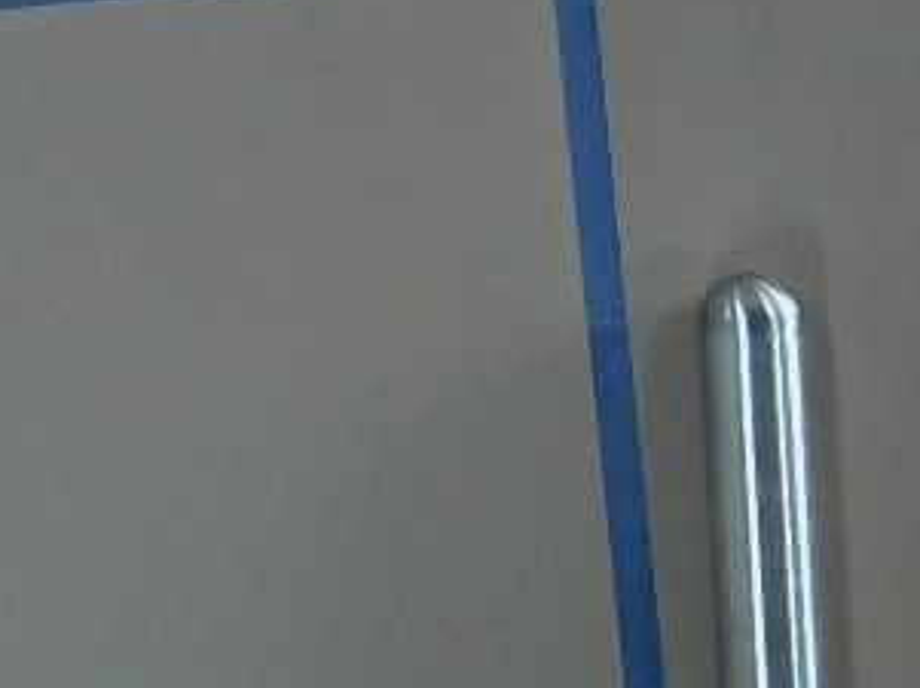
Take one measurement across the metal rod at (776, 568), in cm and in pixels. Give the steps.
True size ≈ 2.3 cm
Endpoints: (720, 572), (818, 566)
Size in the image = √((818 − 720)² + (572 − 566)²) = 98 px
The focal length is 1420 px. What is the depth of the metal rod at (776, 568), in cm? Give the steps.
Depth = focal length × true size ÷ size in the image = 1420 × 2.3 ÷ 98 = 33.3 cm
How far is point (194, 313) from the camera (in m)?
0.330
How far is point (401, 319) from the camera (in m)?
0.333
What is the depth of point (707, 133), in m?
0.336
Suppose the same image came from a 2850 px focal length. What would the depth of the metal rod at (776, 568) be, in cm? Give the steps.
Depth = focal length × true size ÷ size in the image = 2850 × 2.3 ÷ 98 = 66.9 cm
